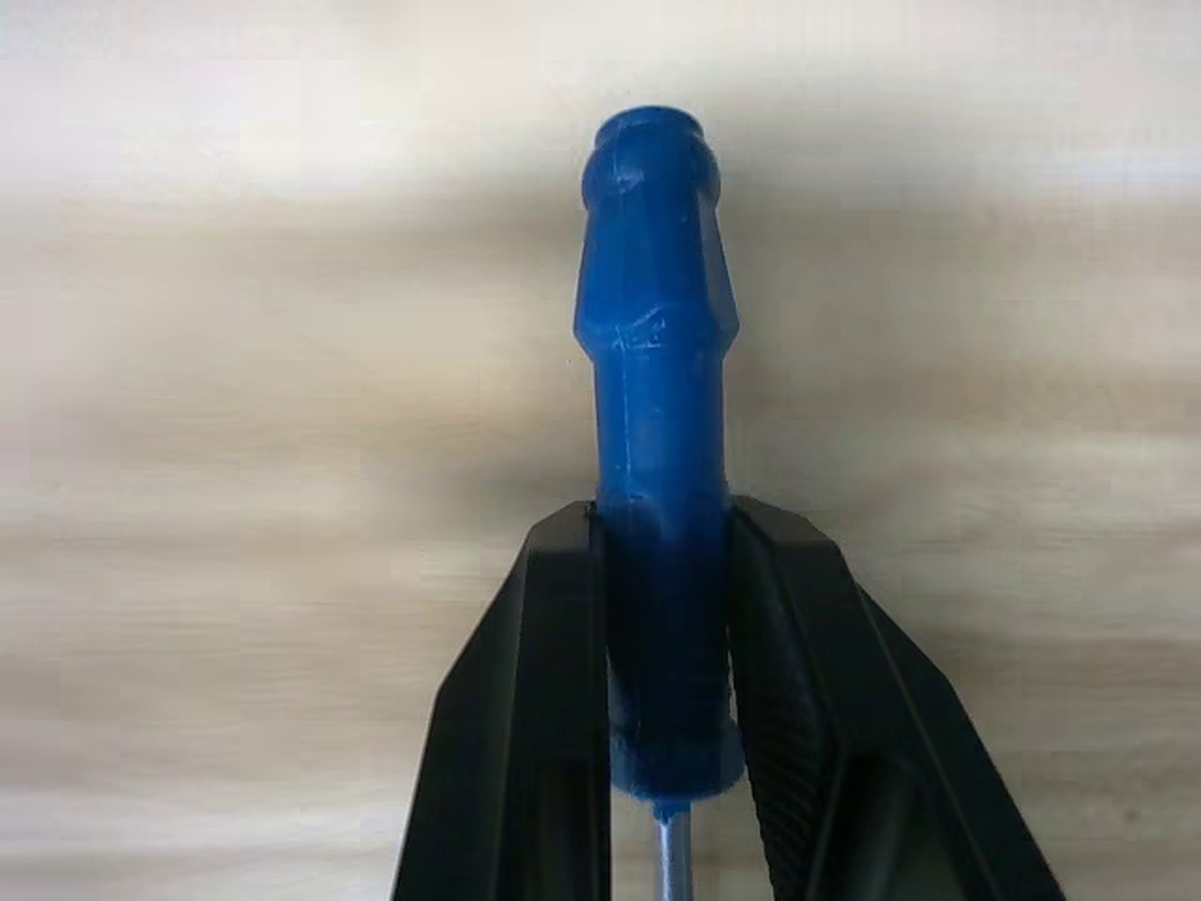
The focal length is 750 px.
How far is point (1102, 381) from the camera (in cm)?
11.3
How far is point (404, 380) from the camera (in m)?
0.112
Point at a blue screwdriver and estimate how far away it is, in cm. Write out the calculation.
Location: (653, 468)
Endpoints: (654, 107), (661, 821)
Apparent span = sqrt((661 - 654)^2 + (821 - 107)^2) = 714 px
Real span ≈ 8.8 cm
Depth = focal length * real span / apparent span = 750 * 8.8 / 714 = 9.2 cm
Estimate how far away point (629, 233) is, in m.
0.087
